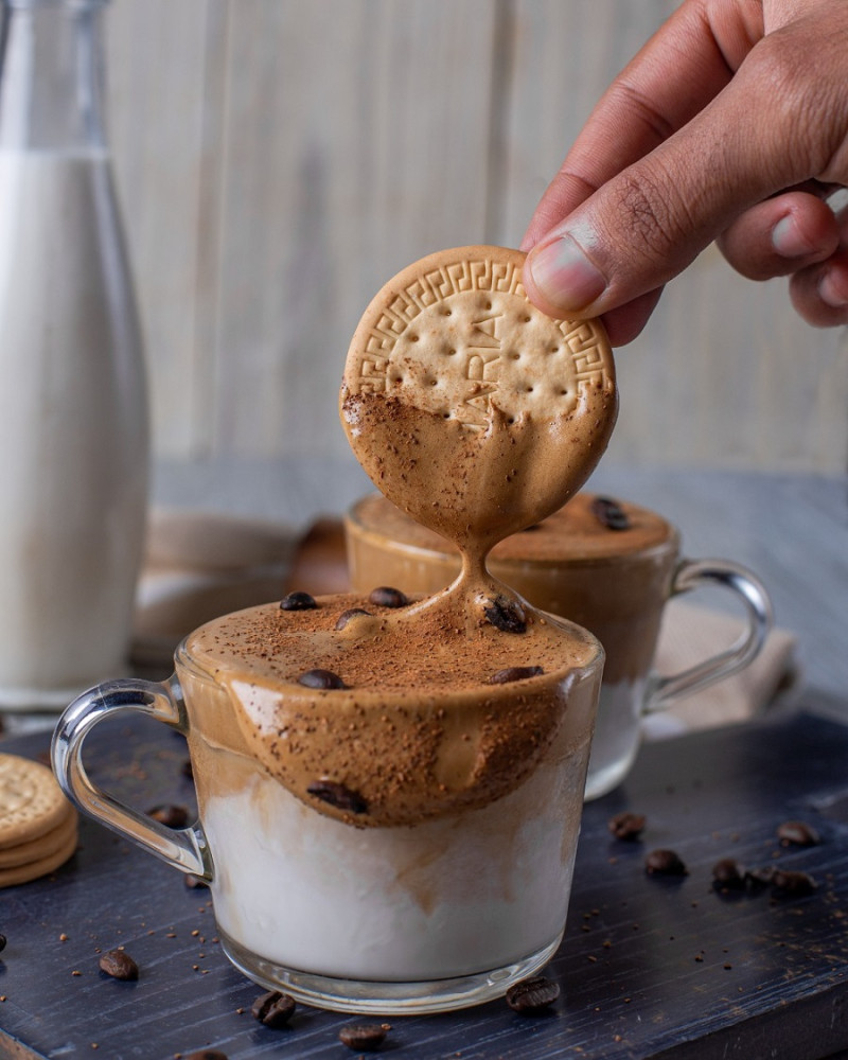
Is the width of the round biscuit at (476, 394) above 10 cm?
No.

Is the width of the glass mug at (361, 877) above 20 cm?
No.

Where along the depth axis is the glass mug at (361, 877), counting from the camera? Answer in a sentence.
The picture puts the glass mug at (361, 877) at a depth of 45.2 cm.

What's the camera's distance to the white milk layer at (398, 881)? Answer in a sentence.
The estimated depth of the white milk layer at (398, 881) from the camera is 45.2 cm.

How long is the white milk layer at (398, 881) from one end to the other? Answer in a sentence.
The longest visible dimension of the white milk layer at (398, 881) is 7.9 cm.

